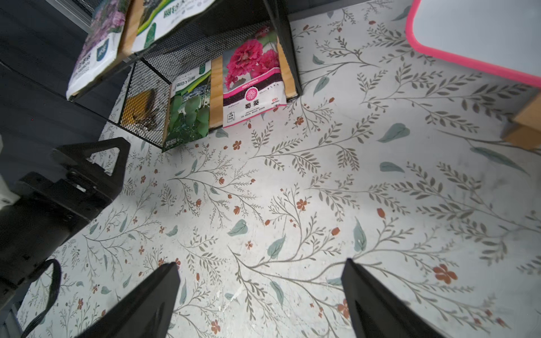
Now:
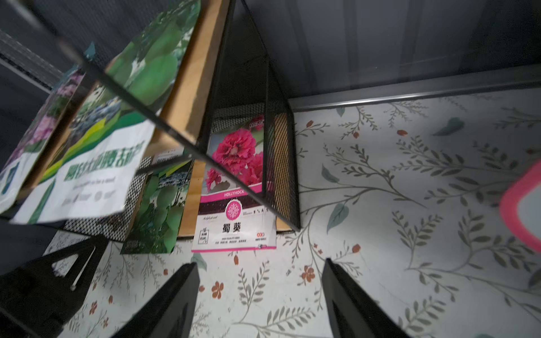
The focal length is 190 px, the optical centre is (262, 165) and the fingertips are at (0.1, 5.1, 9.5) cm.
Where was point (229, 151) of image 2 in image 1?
[241, 58]
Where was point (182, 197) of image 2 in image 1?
[206, 101]
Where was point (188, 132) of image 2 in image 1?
out of view
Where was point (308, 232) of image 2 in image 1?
[300, 98]
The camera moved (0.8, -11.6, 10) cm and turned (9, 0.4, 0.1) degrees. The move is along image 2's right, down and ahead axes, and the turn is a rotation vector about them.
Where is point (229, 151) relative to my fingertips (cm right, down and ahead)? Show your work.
In image 1: (241, 58)
Lens distortion: small, but non-square pixels can throw off triangulation
Depth by eye ~ 29.5 cm
Right of the camera = (x - centre x) * depth / focal length = (229 - 262) * 29.5 / 190 = -5.1 cm
Down from the camera = (y - centre y) * depth / focal length = (151 - 165) * 29.5 / 190 = -2.2 cm
Offset = (right, down, depth) - fingertips = (-5.1, -2.2, 29.5) - (0.1, 5.1, 9.5) = (-5.2, -7.3, 20.0) cm
Between the fingers? no
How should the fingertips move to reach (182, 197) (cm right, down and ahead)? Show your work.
In image 1: (206, 101)
Lens distortion: small, but non-square pixels can throw off triangulation
Depth by eye ~ 30.0 cm
Right of the camera ~ -12.6 cm
Down from the camera ~ 4.6 cm
Offset = (right, down, depth) - fingertips = (-12.6, 4.6, 30.0) - (0.1, 5.1, 9.5) = (-12.7, -0.5, 20.5) cm
Between the fingers? no
